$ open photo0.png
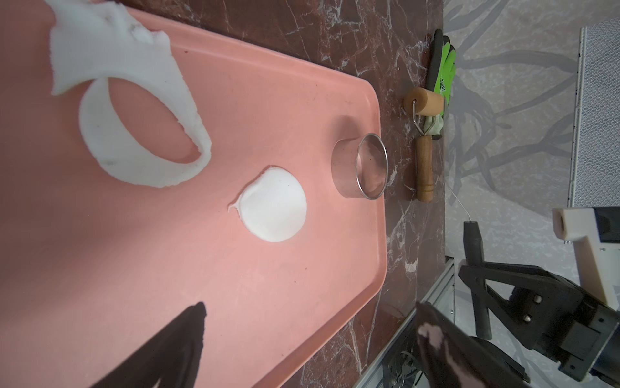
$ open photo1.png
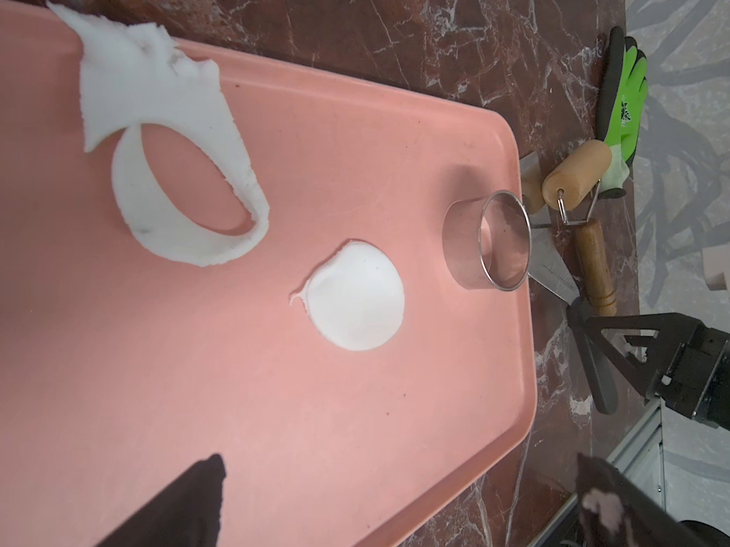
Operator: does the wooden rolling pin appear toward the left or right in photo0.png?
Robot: right
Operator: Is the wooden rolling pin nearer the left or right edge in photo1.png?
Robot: right
